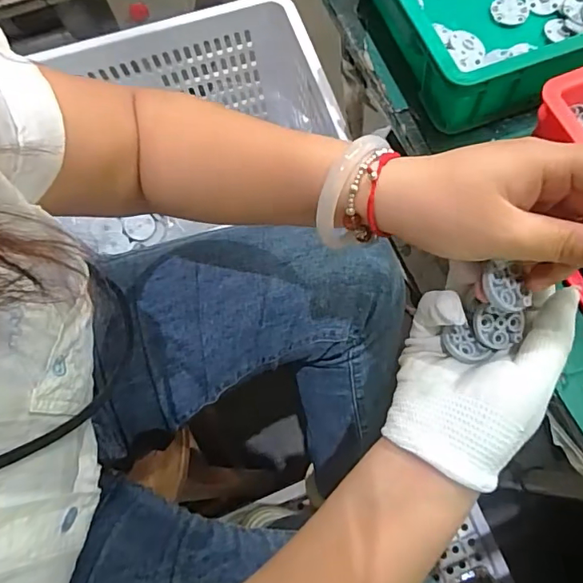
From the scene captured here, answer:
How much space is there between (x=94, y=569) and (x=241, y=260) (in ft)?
0.831

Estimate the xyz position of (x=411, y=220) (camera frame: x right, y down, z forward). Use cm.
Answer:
(6.0, -3.6, 23.9)

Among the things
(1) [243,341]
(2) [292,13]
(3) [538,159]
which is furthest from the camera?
(2) [292,13]

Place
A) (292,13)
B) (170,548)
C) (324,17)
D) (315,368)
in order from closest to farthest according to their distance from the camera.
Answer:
(170,548)
(315,368)
(292,13)
(324,17)

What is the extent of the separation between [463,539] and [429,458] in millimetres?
659

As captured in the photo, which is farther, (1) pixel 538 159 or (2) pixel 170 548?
(2) pixel 170 548

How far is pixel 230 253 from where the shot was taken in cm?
44.8

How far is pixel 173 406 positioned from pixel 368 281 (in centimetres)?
21.4

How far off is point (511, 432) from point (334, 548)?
10.9 centimetres

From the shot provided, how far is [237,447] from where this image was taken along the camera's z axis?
117.4 centimetres

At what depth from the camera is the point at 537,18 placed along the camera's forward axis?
489mm

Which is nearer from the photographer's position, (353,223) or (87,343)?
(353,223)

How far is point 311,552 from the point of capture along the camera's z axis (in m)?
0.268

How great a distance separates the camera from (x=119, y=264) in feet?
1.579

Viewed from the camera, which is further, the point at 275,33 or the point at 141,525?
the point at 275,33

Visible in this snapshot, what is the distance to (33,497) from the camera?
0.835 feet

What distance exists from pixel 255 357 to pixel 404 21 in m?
0.340

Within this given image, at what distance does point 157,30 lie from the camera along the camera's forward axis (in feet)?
2.463

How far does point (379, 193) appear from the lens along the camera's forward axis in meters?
0.243

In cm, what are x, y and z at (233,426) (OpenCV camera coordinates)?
(-13.0, 31.5, 120.6)

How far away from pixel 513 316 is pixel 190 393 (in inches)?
12.11

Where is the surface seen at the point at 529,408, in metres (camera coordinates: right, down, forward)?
(0.122, 0.059, 0.244)

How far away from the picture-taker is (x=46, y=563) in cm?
26.0
